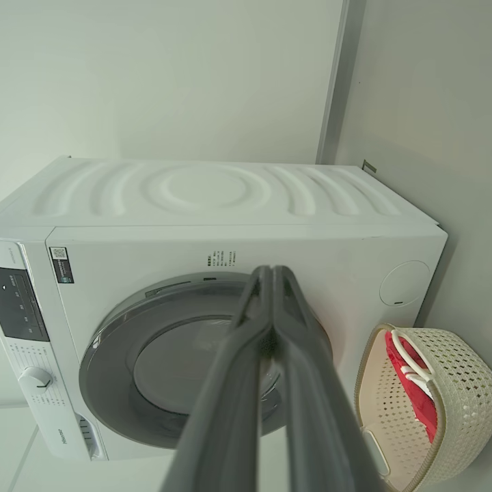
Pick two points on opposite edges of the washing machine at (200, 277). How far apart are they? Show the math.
Real size ~ 73.6 cm
Opposite edges: (2, 342), (415, 207)
Size in pixels = sqrt((415 - 2)**2 + (342 - 207)**2) = 435 px
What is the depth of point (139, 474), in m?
1.156
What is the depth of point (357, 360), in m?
0.690
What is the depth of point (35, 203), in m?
0.533
